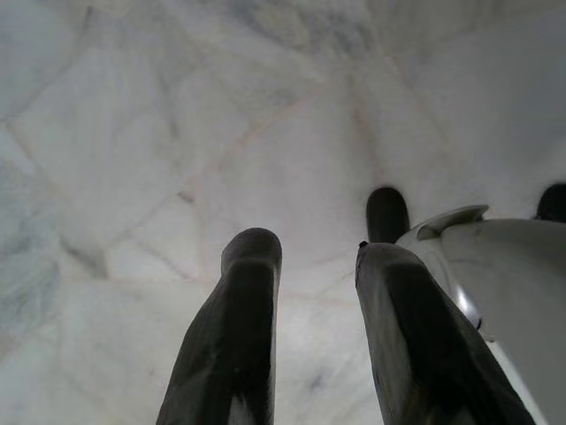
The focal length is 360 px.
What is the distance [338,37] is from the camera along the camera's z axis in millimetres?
597

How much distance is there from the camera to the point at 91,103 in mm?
681

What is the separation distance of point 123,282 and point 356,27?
0.63 m

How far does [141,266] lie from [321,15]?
0.56 metres

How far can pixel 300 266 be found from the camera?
65.5 cm

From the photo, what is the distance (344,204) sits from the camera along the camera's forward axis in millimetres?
636

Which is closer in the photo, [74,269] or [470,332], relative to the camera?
[470,332]

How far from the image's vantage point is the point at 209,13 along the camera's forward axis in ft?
2.05

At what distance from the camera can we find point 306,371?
67.2 cm

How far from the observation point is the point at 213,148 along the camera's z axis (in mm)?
649

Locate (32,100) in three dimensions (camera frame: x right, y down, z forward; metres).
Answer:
(-0.499, -0.219, 0.704)

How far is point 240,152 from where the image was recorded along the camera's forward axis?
642mm

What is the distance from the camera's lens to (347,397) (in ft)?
2.14

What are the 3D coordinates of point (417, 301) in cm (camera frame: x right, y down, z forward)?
(2.5, 1.7, 6.7)

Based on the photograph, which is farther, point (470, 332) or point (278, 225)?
point (278, 225)

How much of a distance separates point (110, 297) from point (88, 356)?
13.5 centimetres

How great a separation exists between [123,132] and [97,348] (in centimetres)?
43.5

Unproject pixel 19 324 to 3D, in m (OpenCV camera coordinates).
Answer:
(-0.565, 0.238, 0.758)

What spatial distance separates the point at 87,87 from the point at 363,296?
2.460 ft

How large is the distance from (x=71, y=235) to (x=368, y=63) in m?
0.65

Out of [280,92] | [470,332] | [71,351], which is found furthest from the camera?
[71,351]

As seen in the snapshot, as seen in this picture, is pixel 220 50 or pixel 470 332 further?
pixel 220 50

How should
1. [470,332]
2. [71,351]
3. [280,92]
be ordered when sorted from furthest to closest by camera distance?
1. [71,351]
2. [280,92]
3. [470,332]
